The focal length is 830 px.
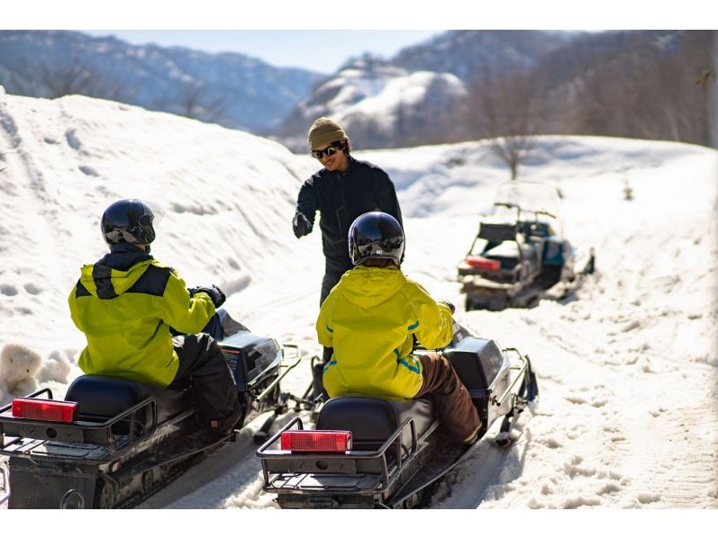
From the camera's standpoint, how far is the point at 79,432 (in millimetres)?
4198

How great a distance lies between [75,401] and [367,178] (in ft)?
7.69

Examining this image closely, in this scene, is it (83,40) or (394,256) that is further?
(83,40)

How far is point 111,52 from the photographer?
64240mm

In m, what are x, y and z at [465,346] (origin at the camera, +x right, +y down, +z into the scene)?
(0.67, 0.49, 5.18)

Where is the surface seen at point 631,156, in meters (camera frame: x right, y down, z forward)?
(10.37, -4.30, 31.46)

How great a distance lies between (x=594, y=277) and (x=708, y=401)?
556 centimetres

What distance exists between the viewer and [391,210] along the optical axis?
5539 mm

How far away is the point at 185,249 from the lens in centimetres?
1030

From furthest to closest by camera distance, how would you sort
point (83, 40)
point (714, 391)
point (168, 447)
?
point (83, 40) > point (714, 391) > point (168, 447)

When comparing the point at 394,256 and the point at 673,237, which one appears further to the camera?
the point at 673,237

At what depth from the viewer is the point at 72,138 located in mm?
11943

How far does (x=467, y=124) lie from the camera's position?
44.8 meters

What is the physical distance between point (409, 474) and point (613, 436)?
1652 millimetres

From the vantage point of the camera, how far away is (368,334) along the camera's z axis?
4.09m

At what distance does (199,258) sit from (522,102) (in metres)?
26.9

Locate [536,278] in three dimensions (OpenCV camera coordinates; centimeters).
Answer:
(237, 13, 1103)

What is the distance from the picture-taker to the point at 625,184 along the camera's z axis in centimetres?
2533

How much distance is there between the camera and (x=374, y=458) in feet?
12.6

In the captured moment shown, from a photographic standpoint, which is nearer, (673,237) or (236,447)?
(236,447)

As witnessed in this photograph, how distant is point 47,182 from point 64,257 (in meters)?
1.83

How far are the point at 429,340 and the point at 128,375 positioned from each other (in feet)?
5.34

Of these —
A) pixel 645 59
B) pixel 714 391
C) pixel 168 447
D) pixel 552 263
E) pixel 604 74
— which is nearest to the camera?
pixel 168 447
